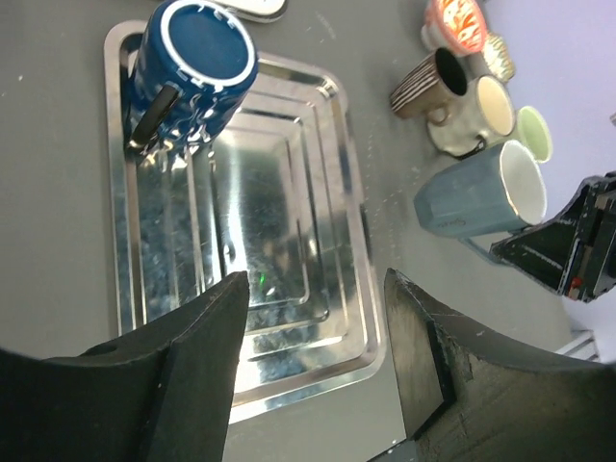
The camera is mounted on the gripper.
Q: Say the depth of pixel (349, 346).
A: Pixel (349, 346) sits 39.2 centimeters from the camera.
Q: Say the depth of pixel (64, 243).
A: Pixel (64, 243) sits 27.2 centimeters from the camera.
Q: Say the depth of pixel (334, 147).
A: Pixel (334, 147) sits 43.8 centimeters from the camera.
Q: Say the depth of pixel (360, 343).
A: Pixel (360, 343) sits 40.1 centimeters from the camera.
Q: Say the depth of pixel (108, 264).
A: Pixel (108, 264) sits 28.4 centimeters from the camera.
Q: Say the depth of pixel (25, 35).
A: Pixel (25, 35) sits 28.6 centimeters from the camera.
